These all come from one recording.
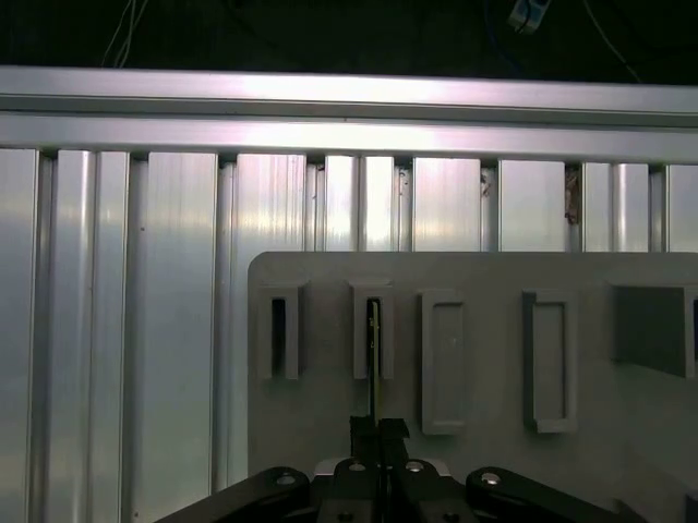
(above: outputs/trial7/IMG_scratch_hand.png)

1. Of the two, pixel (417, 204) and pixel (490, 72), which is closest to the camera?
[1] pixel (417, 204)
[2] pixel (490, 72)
1
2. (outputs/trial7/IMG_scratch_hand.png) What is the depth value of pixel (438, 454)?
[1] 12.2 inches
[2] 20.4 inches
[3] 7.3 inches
3
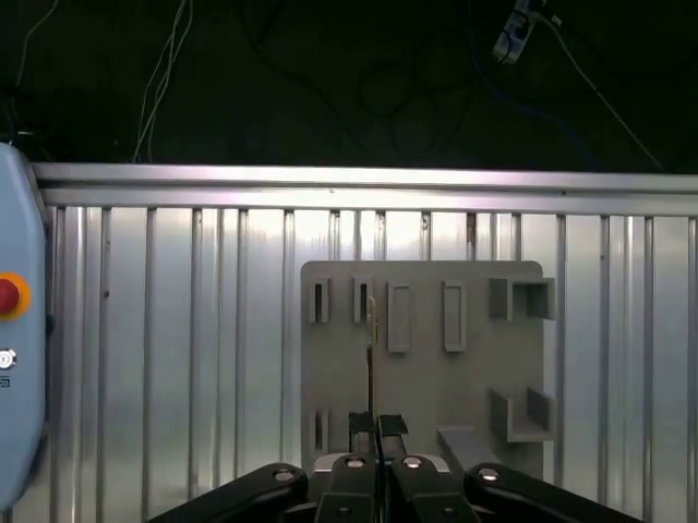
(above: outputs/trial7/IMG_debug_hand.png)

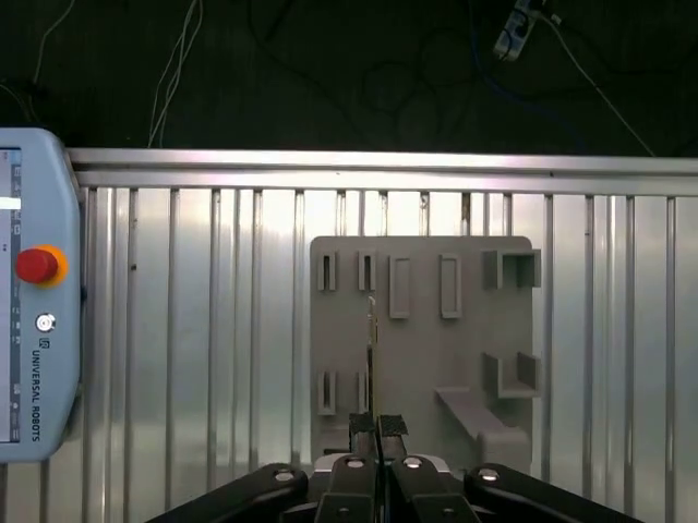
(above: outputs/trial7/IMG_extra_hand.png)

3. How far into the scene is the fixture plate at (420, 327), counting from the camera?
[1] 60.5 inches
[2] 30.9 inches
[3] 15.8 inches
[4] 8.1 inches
3
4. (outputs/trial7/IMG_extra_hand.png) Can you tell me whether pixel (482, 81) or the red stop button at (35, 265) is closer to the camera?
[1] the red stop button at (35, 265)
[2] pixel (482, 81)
1
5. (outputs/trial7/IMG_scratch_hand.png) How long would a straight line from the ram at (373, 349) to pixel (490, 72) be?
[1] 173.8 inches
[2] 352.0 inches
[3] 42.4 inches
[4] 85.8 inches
3
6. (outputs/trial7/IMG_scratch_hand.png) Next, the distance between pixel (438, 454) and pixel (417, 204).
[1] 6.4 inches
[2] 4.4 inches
2
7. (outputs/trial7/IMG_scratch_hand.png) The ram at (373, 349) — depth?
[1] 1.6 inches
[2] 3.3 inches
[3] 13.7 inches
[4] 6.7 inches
4
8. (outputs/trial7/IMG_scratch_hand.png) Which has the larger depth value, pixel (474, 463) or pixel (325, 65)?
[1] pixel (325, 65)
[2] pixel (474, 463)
1
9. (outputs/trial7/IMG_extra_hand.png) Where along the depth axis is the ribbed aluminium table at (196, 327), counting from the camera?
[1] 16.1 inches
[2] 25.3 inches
1
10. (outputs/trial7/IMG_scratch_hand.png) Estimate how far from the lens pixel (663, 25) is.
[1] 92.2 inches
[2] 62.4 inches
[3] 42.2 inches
3
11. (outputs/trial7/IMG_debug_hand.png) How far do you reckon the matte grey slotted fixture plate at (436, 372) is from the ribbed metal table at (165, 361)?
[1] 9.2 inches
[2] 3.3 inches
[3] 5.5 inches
1
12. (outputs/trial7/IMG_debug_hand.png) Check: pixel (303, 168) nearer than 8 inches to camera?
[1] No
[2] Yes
1
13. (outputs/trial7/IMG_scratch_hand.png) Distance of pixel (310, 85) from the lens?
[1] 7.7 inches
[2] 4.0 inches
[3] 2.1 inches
1
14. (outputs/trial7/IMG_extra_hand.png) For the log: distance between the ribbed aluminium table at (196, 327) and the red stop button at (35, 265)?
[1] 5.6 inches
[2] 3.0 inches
1
